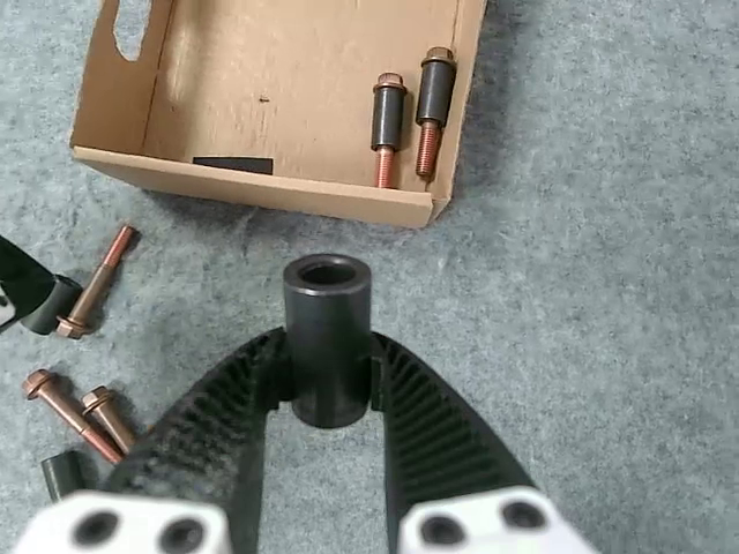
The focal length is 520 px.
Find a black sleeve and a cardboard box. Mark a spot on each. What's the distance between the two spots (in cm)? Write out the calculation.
Black sleeve: pixel (328, 312), depth ≈ 11.8 cm
Cardboard box: pixel (277, 191), depth ≈ 26.5 cm
Difference in the image plane ≈ 6.1 cm
Depth difference = 26.5 - 11.8 = 14.7 cm
Distance = sqrt(difference in the image plane^2 + depth difference^2) = sqrt(6.1^2 + 14.7^2) = 15.9 cm
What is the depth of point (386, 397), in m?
0.12
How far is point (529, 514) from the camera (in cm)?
8.0
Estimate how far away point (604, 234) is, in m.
0.31
